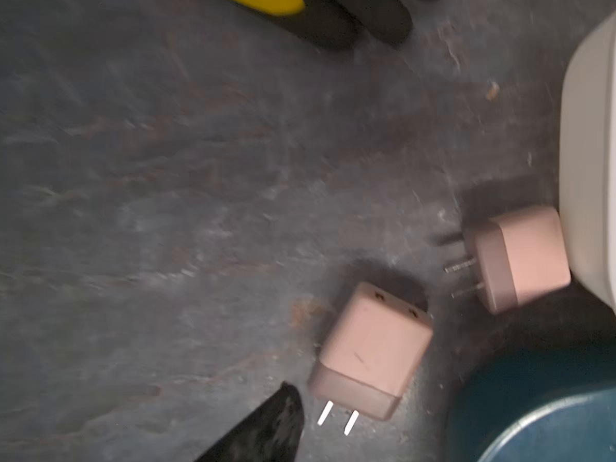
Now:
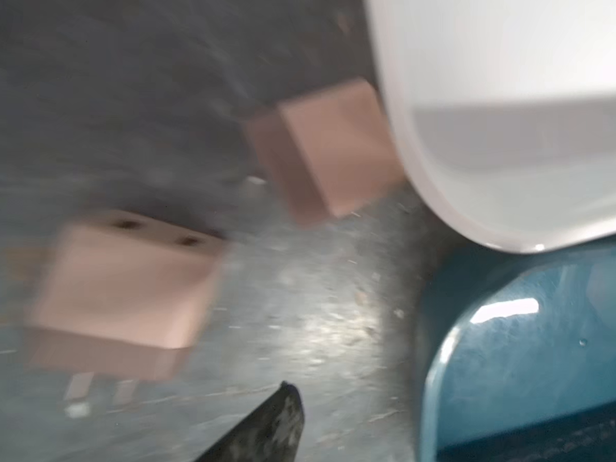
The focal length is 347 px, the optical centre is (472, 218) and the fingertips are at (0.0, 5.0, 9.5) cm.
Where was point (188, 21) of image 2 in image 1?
[434, 156]
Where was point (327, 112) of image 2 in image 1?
[528, 229]
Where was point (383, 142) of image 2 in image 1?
[560, 255]
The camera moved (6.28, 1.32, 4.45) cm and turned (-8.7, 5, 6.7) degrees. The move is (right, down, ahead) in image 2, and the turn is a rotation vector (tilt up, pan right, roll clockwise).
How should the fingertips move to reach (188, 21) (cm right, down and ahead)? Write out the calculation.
In image 1: (434, 156)
Lens distortion: small
Corrected for the turn = (434, 156) rotated by (8.7, -5, -6.7) degrees = (390, 105)
Disparity in x = 390 - 188 = 202 px
Pixels from centre = 390 - 472 = -82 px
Depth = (focal length * move right - pixels from centre * move ahead) / disparity = (347 * 6.28 - (-82) * 4.45) / 202 = (2179.16 - (-364.9)) / 202 = 2544.06 / 202 = 12.6 cm
Right of the camera ≈ -10.4 cm
Down from the camera ≈ -6.7 cm
From the fingertips = (right, down, depth) - fingertips = (-10.4, -6.7, 12.6) - (0.0, 5.0, 9.5) = (-10.4, -11.7, 3.1) cm
Between the fingers? no
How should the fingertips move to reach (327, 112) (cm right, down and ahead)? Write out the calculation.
In image 1: (528, 229)
Lens distortion: small
Corrected for the turn = (528, 229) rotated by (8.7, -5, -6.7) degrees = (495, 171)
Disparity in x = 495 - 327 = 168 px
Pixels from centre = 495 - 472 = 23 px
Depth = (focal length * move right - pixels from centre * move ahead) / disparity = (347 * 6.28 - 23 * 4.45) / 168 = (2179.16 - 102.35) / 168 = 2076.81 / 168 = 12.4 cm
Right of the camera ≈ -5.2 cm
Down from the camera ≈ -3.6 cm
From the fingertips = (right, down, depth) - fingertips = (-5.2, -3.6, 12.4) - (0.0, 5.0, 9.5) = (-5.2, -8.6, 2.9) cm
Between the fingers? no
